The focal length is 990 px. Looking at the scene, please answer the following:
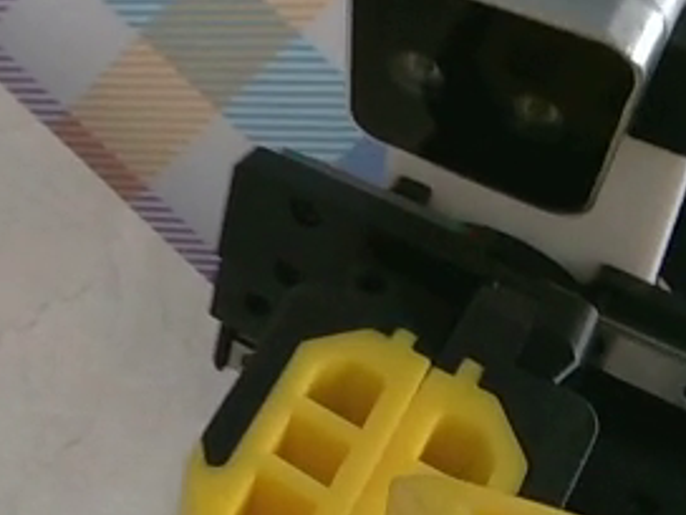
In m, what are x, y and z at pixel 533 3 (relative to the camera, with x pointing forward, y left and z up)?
(0.133, -0.025, 0.033)

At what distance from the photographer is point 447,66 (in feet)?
0.482

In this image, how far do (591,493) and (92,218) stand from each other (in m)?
0.523

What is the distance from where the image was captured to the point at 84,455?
0.520 metres

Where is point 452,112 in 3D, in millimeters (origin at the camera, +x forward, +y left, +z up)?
(155, -16, 22)

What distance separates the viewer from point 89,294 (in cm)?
60.9

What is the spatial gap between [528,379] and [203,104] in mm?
619

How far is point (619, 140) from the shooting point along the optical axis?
0.147 m

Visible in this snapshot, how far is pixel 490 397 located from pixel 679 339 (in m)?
0.042

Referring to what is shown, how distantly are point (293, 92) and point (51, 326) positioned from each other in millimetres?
277

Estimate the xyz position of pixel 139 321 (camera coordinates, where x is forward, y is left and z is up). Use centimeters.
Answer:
(63.2, 13.0, -4.1)

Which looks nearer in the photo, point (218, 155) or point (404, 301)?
point (404, 301)

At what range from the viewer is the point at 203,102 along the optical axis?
75.2 cm

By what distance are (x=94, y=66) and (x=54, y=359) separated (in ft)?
0.955

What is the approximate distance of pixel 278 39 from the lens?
28.64 inches

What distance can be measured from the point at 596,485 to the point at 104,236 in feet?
1.694

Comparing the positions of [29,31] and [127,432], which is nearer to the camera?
[127,432]

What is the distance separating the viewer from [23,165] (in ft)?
2.099

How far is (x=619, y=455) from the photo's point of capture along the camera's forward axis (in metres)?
0.192

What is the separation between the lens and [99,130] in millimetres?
768

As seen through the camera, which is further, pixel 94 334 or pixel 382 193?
pixel 94 334

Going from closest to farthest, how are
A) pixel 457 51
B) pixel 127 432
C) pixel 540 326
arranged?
pixel 457 51 < pixel 540 326 < pixel 127 432

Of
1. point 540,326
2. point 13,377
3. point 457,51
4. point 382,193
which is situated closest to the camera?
point 457,51
